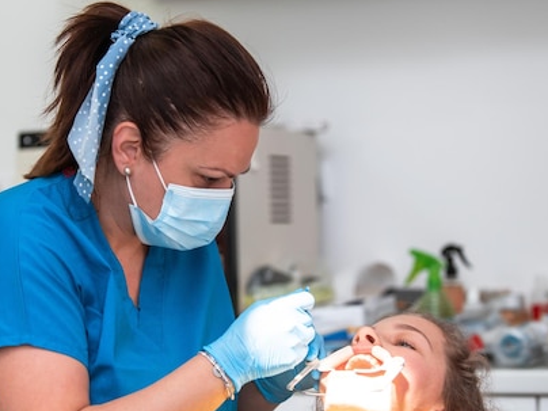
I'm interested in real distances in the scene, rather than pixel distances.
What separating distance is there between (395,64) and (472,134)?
0.92 feet

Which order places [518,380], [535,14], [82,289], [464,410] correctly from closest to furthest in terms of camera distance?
[82,289], [464,410], [518,380], [535,14]

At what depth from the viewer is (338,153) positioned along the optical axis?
2.69 metres

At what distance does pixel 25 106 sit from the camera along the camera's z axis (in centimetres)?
283

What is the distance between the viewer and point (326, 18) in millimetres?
2684

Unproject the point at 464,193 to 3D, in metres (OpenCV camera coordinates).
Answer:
(0.50, -0.03, 2.61)

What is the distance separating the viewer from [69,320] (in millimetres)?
1186

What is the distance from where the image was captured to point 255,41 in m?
2.73

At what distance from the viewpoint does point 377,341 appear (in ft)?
5.00

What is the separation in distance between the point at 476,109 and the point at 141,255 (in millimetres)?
1446

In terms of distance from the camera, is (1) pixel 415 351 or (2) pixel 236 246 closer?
(1) pixel 415 351

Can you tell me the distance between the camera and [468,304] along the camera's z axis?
94.6 inches

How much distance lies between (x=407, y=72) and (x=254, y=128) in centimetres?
141

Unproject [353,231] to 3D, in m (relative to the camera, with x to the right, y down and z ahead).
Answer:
(0.22, 0.07, 2.69)

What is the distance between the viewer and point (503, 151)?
259 centimetres

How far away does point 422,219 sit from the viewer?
2.64 meters

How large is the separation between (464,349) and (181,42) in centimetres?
69

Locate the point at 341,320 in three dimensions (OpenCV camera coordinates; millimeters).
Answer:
(147, 253, 2154)

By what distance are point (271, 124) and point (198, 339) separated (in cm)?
124

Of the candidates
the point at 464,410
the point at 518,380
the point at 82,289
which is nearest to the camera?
the point at 82,289

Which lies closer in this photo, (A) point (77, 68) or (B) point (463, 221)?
(A) point (77, 68)

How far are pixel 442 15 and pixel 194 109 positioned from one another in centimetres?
152

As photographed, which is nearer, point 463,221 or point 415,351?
point 415,351
